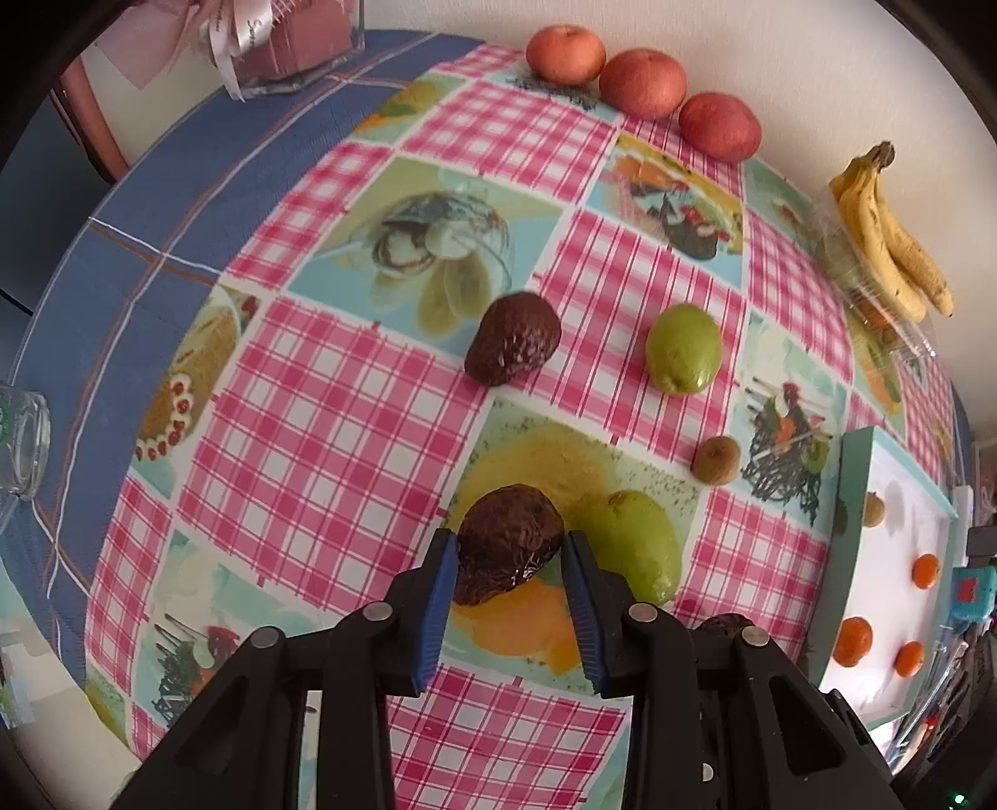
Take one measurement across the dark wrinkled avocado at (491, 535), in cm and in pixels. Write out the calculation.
Real size ≈ 3.1 cm
Edge pixels: (472, 506), (522, 581)
Size in the image = √((522 - 472)² + (581 - 506)²) = 90 px
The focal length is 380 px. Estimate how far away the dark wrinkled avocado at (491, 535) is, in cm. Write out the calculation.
Distance = focal length · real size / size in the image = 380 · 3.1 / 90 = 13.1 cm
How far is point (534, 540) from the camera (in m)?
0.121
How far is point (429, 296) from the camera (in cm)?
17.2
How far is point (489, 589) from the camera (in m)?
0.124
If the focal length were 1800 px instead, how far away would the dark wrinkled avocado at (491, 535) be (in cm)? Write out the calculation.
Distance = focal length · real size / size in the image = 1800 · 3.1 / 90 = 62.0 cm
